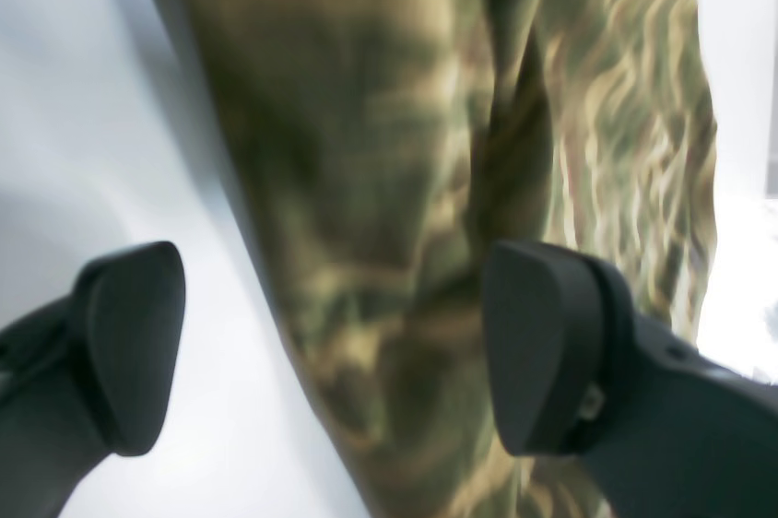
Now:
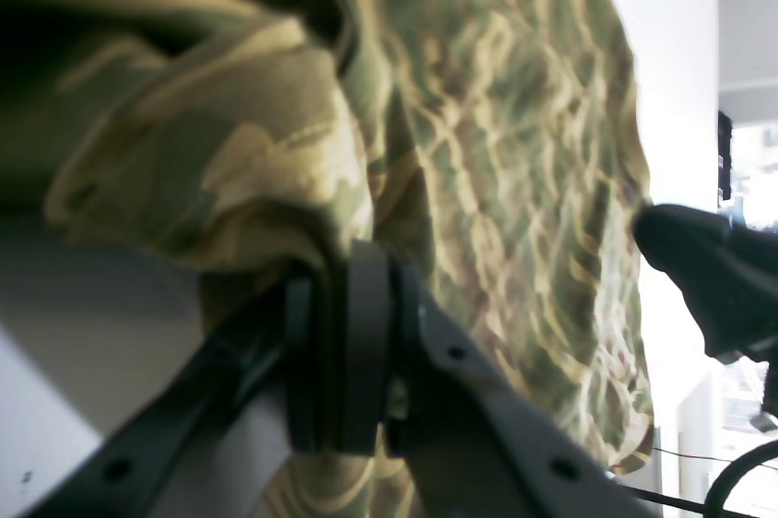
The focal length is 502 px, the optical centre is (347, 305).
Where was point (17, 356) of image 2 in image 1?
hidden
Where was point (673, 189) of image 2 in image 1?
[731, 258]
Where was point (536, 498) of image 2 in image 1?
on the gripper
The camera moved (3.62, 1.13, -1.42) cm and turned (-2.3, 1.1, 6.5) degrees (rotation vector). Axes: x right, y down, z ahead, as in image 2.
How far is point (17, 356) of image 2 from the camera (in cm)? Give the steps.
Match in image 1: hidden, so can't triangulate
Depth ≈ 13.8 cm
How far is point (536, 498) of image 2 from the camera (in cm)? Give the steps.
Match in image 1: it moves with the camera, so can't triangulate
Depth ≈ 5.9 cm
